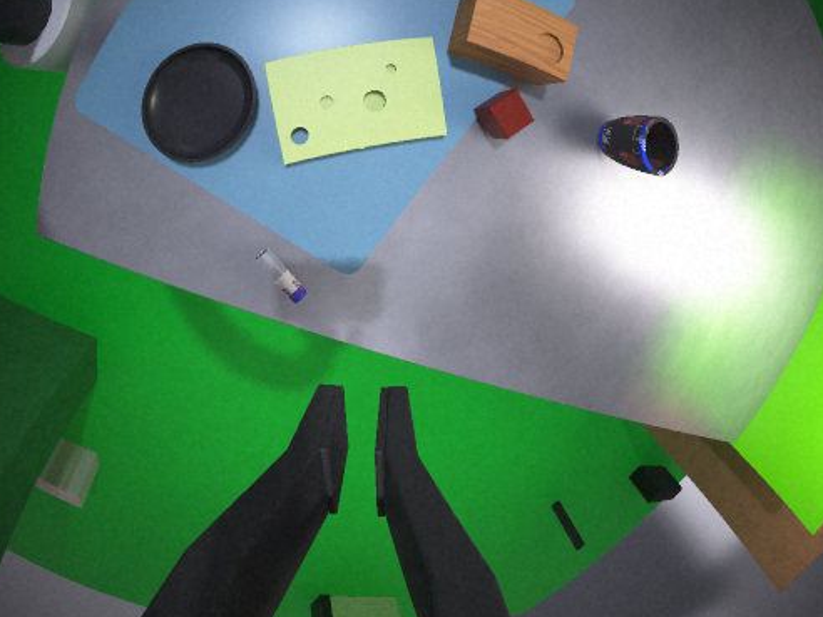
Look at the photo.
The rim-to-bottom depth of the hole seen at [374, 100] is 0.3 inches.
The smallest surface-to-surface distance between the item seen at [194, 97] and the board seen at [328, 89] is 0.4 inches.
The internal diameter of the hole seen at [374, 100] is 0.7 inches.
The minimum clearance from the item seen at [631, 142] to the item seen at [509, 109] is 3.4 inches.
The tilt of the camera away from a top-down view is 29°.
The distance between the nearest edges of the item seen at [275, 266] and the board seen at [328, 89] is 2.7 inches.
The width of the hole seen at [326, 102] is 0.4 inches.
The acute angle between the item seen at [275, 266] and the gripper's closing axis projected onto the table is 56°.
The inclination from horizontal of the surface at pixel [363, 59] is 0°.
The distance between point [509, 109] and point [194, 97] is 9.3 inches.
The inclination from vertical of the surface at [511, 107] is 89°.
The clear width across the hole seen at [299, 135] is 0.5 inches.
